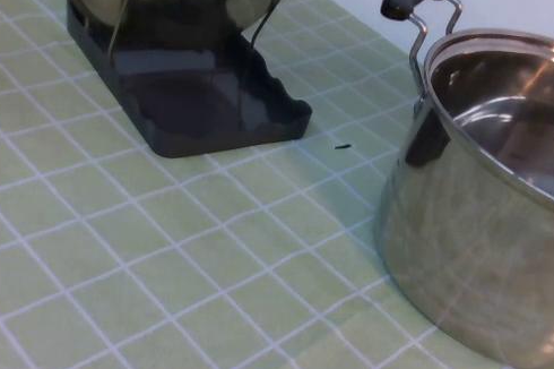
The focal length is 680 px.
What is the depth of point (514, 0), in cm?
65.2
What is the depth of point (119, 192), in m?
0.478
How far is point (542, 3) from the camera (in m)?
0.634
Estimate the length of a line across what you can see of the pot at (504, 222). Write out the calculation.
True span ≈ 23.6 cm
Edges: (504, 32), (504, 362)
Apparent span = 362 − 32 = 330 px
